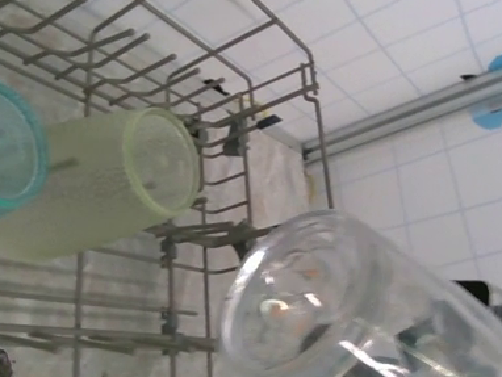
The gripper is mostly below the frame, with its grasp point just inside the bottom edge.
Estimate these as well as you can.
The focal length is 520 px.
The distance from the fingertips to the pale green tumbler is 7.1 inches.
